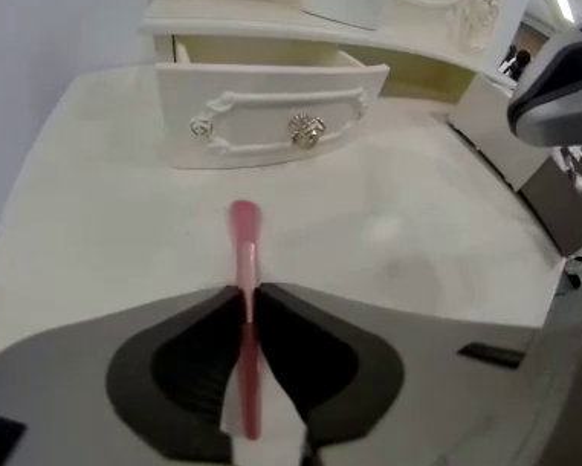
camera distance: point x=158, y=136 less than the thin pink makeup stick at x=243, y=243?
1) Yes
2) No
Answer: 2
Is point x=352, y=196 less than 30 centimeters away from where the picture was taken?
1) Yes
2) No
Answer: 1
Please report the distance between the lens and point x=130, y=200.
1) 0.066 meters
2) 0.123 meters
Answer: 2
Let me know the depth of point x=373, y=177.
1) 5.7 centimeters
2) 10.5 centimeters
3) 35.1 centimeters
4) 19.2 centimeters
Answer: 4
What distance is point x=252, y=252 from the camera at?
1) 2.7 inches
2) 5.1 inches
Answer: 2
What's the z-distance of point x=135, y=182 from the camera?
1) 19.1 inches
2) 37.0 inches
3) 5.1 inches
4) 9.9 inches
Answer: 3
